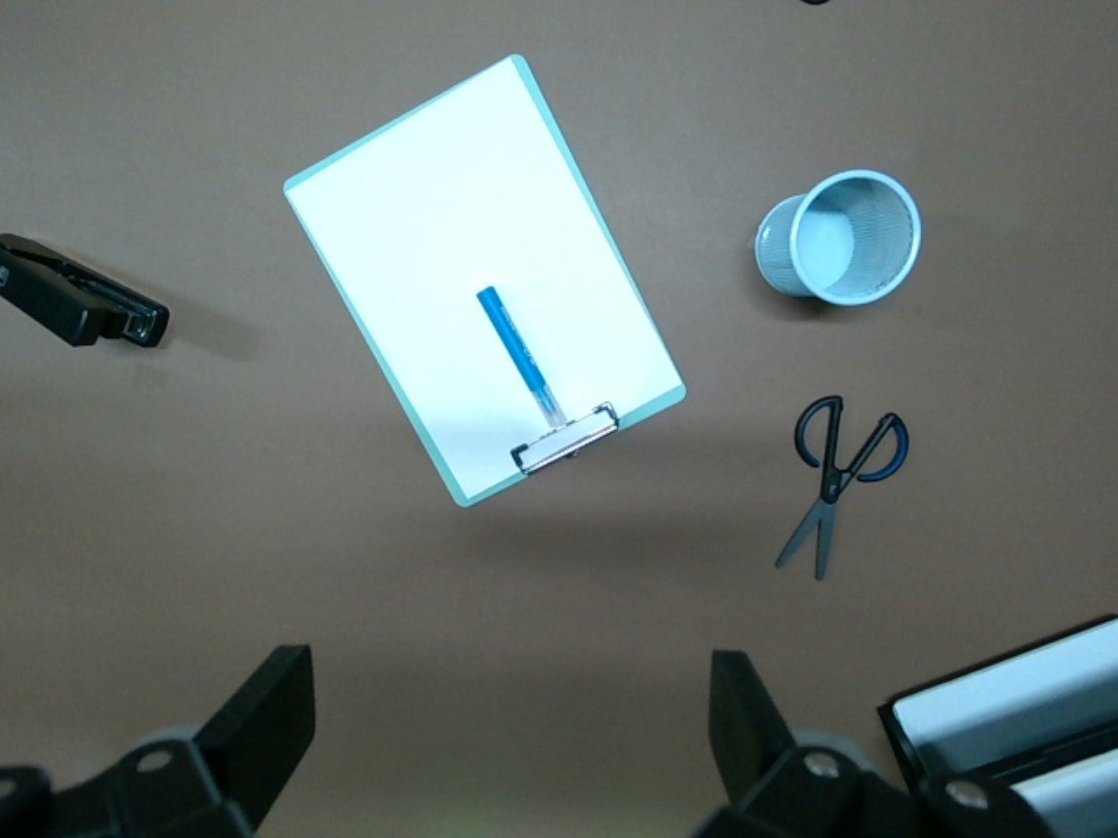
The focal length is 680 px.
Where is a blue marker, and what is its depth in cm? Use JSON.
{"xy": [486, 297], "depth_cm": 55.4}
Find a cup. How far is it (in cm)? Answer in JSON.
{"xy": [841, 243], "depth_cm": 54.2}
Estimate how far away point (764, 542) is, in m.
0.596
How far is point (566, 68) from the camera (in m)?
0.535
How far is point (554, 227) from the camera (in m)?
0.554
